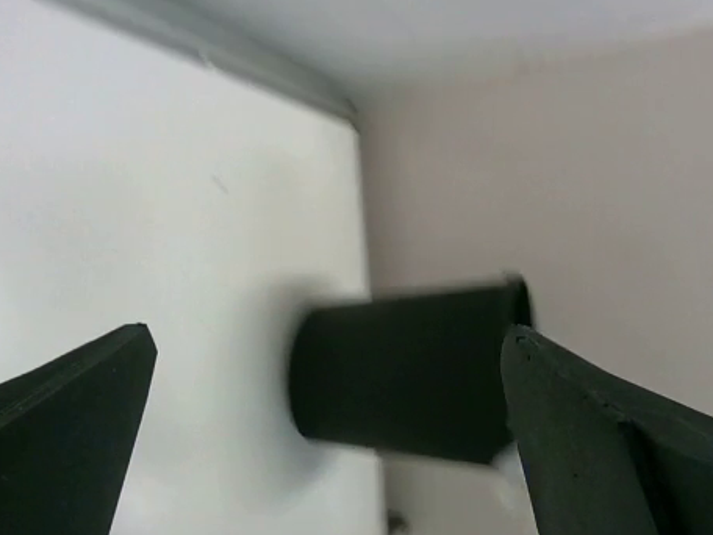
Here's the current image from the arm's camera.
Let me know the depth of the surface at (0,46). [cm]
around 41.8 cm
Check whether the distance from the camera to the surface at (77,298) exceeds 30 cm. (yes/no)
yes
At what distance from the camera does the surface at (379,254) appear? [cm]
around 107.6 cm
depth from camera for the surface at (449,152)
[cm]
around 101.6 cm
